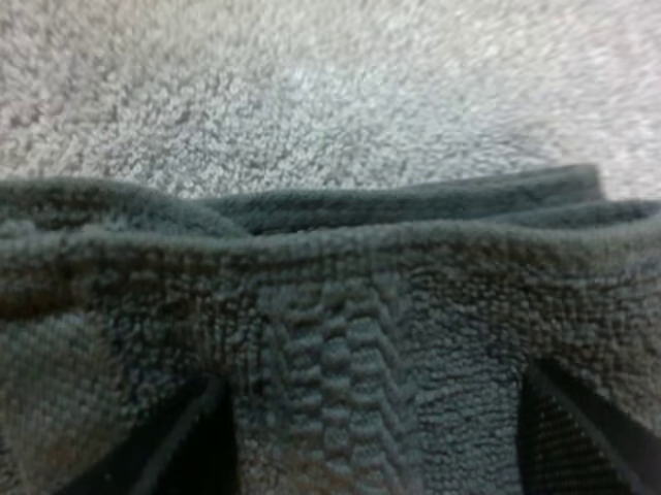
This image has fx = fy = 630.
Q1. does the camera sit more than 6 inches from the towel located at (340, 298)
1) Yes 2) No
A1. 2) No

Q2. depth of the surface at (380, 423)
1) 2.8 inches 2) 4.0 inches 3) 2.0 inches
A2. 2) 4.0 inches

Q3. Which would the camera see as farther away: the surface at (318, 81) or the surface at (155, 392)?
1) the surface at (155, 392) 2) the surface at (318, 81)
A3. 2) the surface at (318, 81)

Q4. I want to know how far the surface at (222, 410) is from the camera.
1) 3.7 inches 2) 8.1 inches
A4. 1) 3.7 inches

